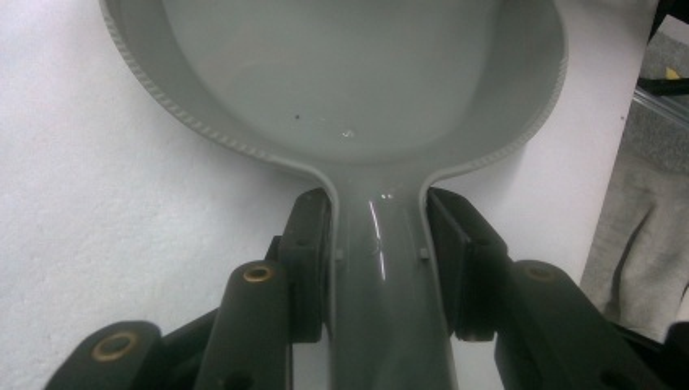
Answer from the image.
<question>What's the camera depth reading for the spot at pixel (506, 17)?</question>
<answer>168 millimetres</answer>
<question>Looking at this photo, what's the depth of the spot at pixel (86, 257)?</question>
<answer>112 millimetres</answer>
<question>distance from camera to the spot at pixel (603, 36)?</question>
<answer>196 millimetres</answer>
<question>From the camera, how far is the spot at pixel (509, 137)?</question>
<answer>115 millimetres</answer>
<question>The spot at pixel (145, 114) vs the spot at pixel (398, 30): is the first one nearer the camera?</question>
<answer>yep</answer>
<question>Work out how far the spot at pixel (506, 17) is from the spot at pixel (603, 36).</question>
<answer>73 millimetres</answer>
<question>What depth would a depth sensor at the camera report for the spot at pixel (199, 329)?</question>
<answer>65 millimetres</answer>
